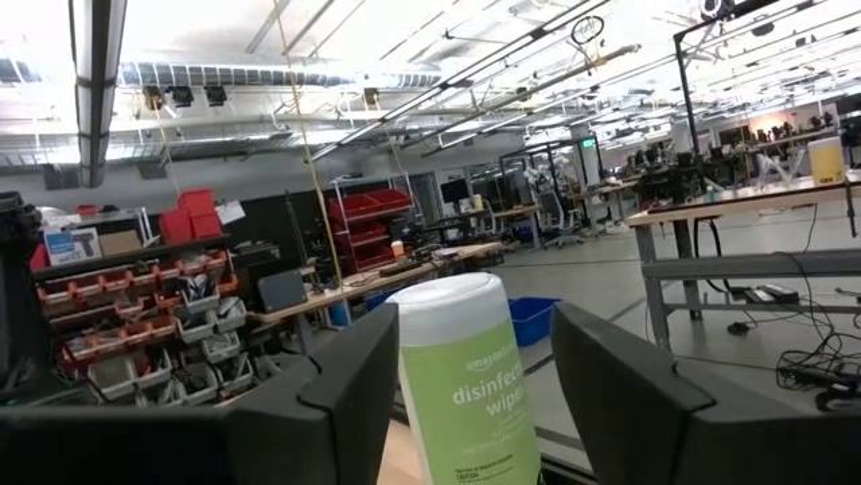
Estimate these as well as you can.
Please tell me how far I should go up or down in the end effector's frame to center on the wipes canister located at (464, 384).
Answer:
16.0 centimeters down
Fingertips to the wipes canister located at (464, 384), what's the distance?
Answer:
Around 23.9 centimeters
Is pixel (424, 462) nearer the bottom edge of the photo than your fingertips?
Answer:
Yes
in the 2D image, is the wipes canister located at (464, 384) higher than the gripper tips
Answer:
No
